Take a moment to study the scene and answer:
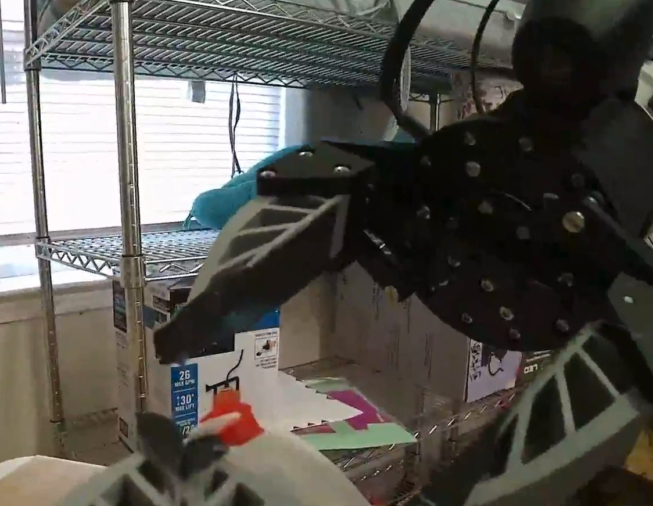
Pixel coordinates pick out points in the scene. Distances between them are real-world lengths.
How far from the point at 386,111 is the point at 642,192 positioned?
158.3 centimetres

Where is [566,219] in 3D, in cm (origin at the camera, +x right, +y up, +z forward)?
(7.0, 1.0, 17.6)

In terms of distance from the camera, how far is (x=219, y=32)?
3.139 feet

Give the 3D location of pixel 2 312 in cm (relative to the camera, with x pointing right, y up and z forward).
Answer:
(-65.8, -11.5, 104.5)

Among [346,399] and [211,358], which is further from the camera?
[346,399]

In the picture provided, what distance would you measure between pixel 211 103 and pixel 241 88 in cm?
9.9

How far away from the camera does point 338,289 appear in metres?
1.682

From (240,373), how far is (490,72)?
92.2 cm

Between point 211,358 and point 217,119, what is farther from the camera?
point 217,119

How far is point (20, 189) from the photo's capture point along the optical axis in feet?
3.646

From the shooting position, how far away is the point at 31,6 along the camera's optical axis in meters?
0.971

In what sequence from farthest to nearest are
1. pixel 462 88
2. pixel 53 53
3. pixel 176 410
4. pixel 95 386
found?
pixel 462 88, pixel 95 386, pixel 53 53, pixel 176 410

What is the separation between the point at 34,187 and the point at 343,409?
0.786 meters

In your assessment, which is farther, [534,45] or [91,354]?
[91,354]

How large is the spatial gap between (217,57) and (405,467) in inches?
58.77

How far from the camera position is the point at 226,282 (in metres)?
0.163

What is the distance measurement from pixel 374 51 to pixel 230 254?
44.24 inches

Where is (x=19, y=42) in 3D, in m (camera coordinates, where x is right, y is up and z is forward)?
(-0.621, 0.457, 1.076)

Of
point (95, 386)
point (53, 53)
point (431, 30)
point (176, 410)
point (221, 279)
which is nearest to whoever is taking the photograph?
point (221, 279)

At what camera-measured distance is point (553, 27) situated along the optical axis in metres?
0.159

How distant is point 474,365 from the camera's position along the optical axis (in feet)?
4.478

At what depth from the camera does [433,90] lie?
5.657 feet

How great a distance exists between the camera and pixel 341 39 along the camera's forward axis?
1075mm
